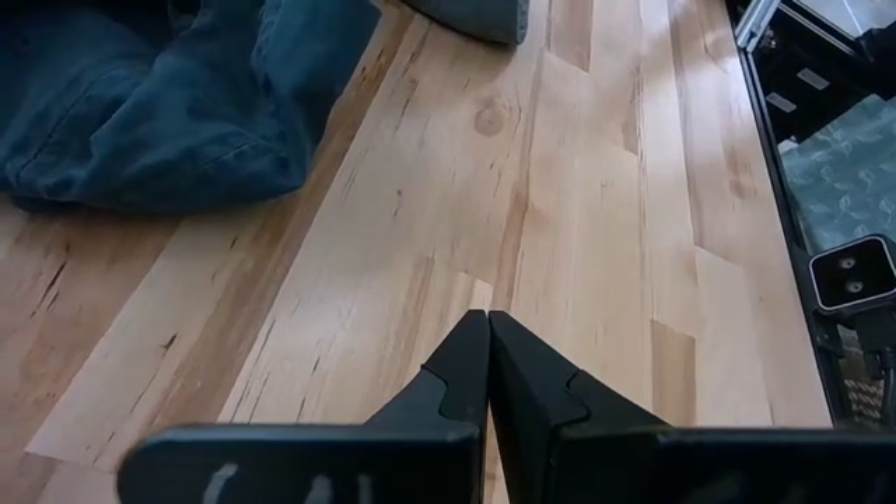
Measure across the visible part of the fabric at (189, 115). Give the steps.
Actual size: about 7.0 cm
Opposite edges: (189, 27), (189, 212)
Apparent size = 212 - 27 = 185 px
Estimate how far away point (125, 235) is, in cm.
16.7
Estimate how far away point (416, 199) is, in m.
0.229
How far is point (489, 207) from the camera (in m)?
0.246
